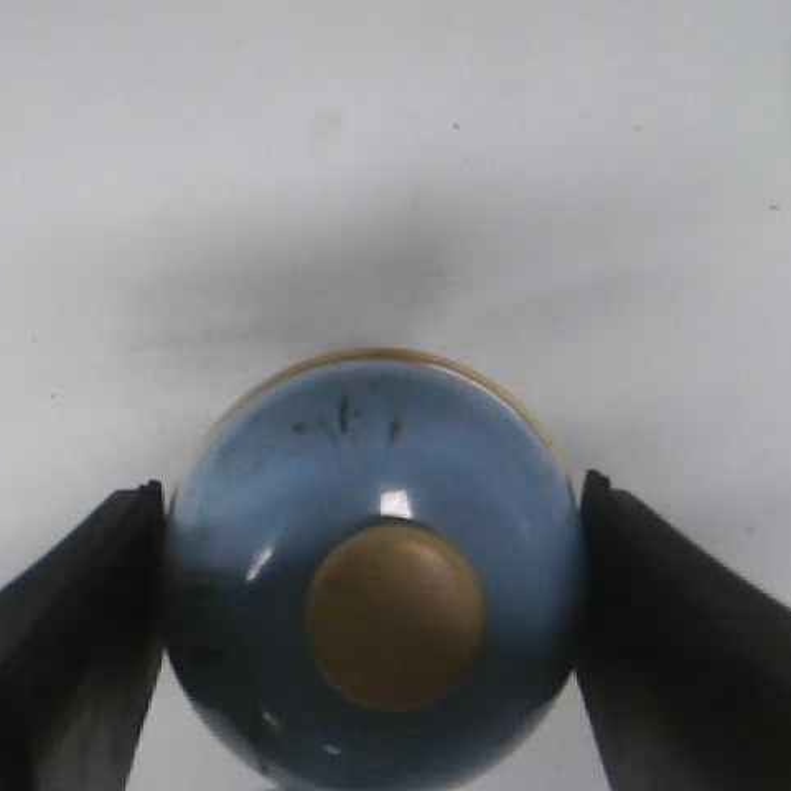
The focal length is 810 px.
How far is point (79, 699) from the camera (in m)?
0.086
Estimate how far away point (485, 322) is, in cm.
18.9
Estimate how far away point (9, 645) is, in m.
0.075
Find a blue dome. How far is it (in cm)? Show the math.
Pixel: (252, 495)
Opposite edges: (163, 577), (584, 565)
Size in pixels = sqrt((584 - 163)^2 + (577 - 565)^2) = 421 px
Actual size: about 5.2 cm
Distance from the camera = focal length * actual size / size in pixels = 810 * 5.2 / 421 = 10.0 cm
